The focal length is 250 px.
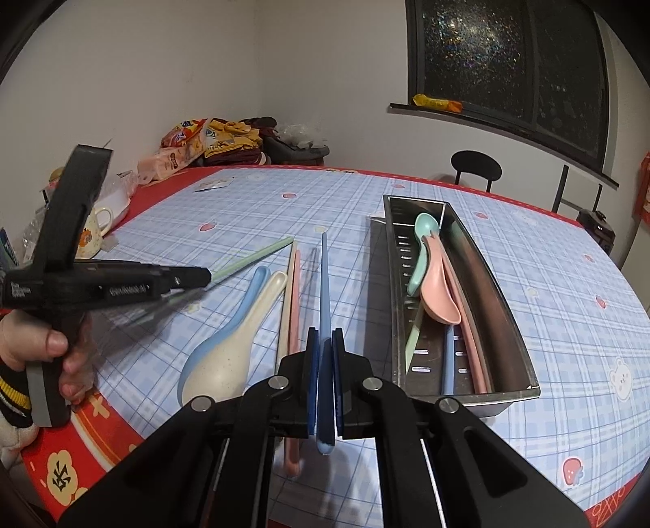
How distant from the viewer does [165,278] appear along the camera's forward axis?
151 mm

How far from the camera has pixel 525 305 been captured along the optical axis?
20.3 cm

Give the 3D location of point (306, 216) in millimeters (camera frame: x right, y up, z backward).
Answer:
(-24, 81, -366)

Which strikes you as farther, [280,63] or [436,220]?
[280,63]

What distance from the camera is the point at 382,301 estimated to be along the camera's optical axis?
22.2 cm

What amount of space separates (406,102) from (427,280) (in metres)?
1.185

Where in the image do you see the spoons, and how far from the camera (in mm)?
(231,349), 158 mm

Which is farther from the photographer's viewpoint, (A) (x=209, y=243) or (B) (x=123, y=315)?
(A) (x=209, y=243)

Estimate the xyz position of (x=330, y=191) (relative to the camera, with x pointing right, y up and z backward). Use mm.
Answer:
(13, 148, -454)

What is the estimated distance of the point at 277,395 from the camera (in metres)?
0.073

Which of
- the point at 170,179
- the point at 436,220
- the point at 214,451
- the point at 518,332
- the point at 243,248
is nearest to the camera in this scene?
the point at 214,451

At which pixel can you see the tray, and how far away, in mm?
[497, 338], 154 mm

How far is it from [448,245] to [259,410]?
29.9 cm

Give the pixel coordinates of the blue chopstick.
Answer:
[323, 284]

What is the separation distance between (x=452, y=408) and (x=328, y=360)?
0.062 meters

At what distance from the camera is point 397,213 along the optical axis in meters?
0.332

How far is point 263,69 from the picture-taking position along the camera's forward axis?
1.052m

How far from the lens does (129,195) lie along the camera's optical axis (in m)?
0.514

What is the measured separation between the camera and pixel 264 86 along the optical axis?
1.114m

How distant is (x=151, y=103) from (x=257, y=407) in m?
1.046
